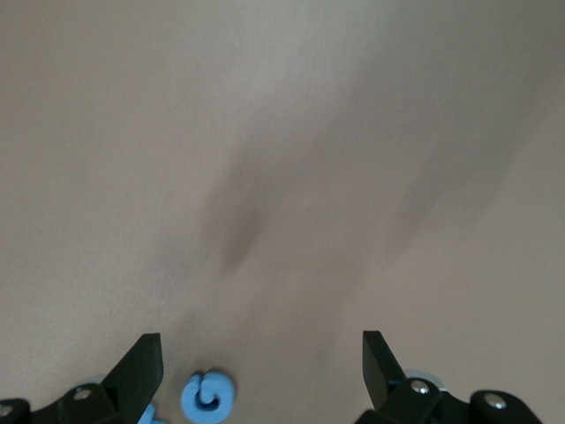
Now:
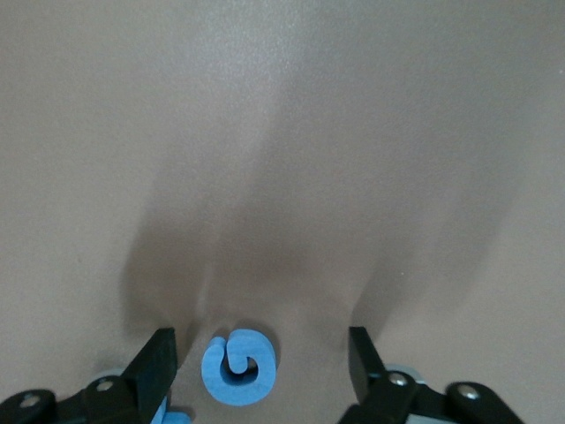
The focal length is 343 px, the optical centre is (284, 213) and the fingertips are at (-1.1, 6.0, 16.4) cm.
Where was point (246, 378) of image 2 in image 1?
[211, 407]
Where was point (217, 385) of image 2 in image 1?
[190, 409]
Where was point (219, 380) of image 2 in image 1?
[192, 406]
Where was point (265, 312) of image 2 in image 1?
[231, 363]
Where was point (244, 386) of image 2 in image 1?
[208, 412]
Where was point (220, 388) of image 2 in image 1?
[192, 411]
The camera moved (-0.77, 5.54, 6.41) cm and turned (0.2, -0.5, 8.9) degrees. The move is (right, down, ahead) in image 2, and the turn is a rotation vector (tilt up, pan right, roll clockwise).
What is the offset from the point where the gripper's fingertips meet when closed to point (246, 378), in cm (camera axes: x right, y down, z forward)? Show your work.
Match in image 1: (211, 407)
Lens distortion: small
Without the rotation = (211, 407) rotated by (-0.2, 0.5, -8.9) degrees = (245, 417)
Disparity in y = 417 - 378 = 39 px
Pixels from centre = 417 - 213 = 204 px
Depth = (focal length * move down - pixels from centre * move ahead) / disparity = (343 * 5.54 - 204 * 6.41) / 39 = (1900.22 - 1307.64) / 39 = 592.58 / 39 = 15.2 cm
Right of the camera = (x - centre x) * depth / focal length = (246 - 284) * 15.2 / 343 = -1.7 cm
Down from the camera = (y - centre y) * depth / focal length = (378 - 213) * 15.2 / 343 = 7.3 cm
Offset = (right, down, depth) - fingertips = (-1.7, 7.3, 15.2) - (-1.1, 6.0, 16.4) = (-0.6, 1.3, -1.2) cm
Between the fingers? maybe
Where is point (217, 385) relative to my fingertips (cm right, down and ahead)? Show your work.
Match in image 1: (190, 409)
Lens distortion: small
Without the rotation = (190, 409) rotated by (-0.2, 0.5, -8.9) degrees = (225, 422)
Disparity in y = 422 - 385 = 37 px
Pixels from centre = 422 - 213 = 209 px
Depth = (focal length * move down - pixels from centre * move ahead) / disparity = (343 * 5.54 - 209 * 6.41) / 37 = (1900.22 - 1339.69) / 37 = 560.53 / 37 = 15.1 cm
Right of the camera = (x - centre x) * depth / focal length = (217 - 284) * 15.1 / 343 = -2.9 cm
Down from the camera = (y - centre y) * depth / focal length = (385 - 213) * 15.1 / 343 = 7.6 cm
Offset = (right, down, depth) - fingertips = (-2.9, 7.6, 15.1) - (-1.1, 6.0, 16.4) = (-1.8, 1.6, -1.3) cm
Between the fingers? maybe
